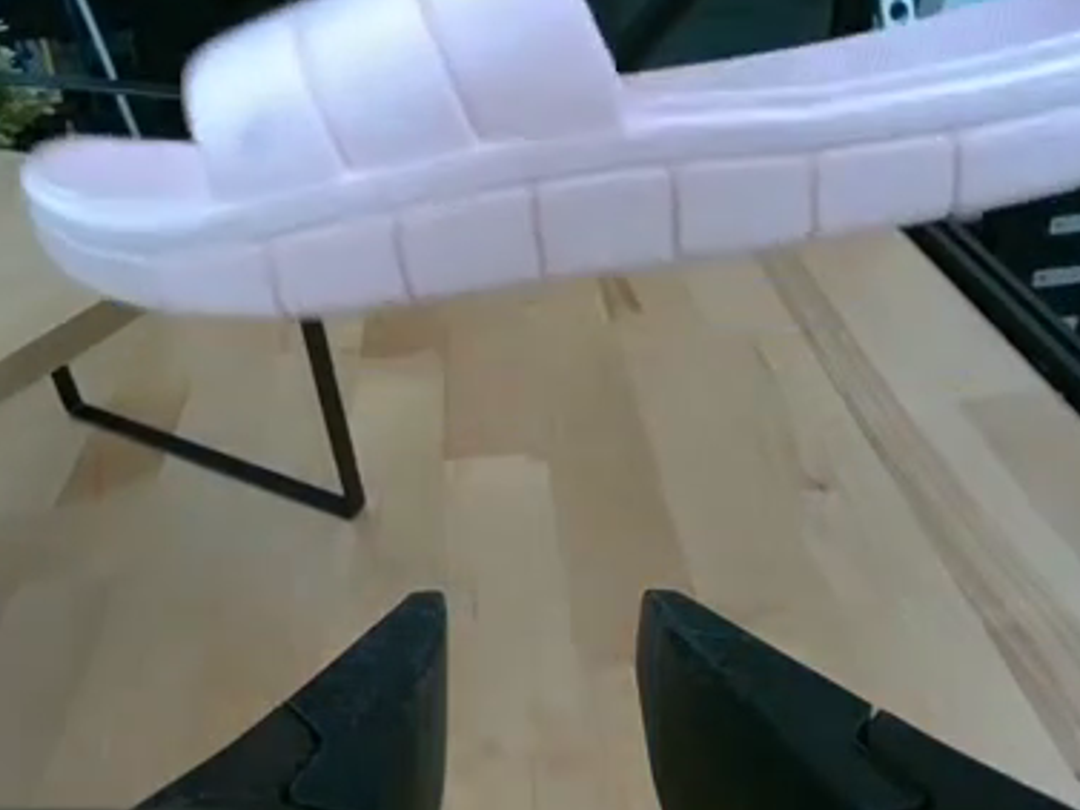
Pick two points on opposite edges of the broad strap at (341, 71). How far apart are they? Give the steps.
Real size ≈ 7.5 cm
Edge pixels: (188, 101), (590, 23)
Size in the image = √((590 − 188)² + (101 − 23)²) = 409 px
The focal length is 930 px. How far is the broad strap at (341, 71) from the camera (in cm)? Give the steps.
Depth = focal length × real size ÷ size in the image = 930 × 7.5 ÷ 409 = 17.1 cm
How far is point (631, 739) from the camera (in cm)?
31.3
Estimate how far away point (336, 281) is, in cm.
17.1
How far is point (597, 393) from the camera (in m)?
0.508
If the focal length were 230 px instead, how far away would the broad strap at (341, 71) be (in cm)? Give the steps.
Depth = focal length × real size ÷ size in the image = 230 × 7.5 ÷ 409 = 4.2 cm
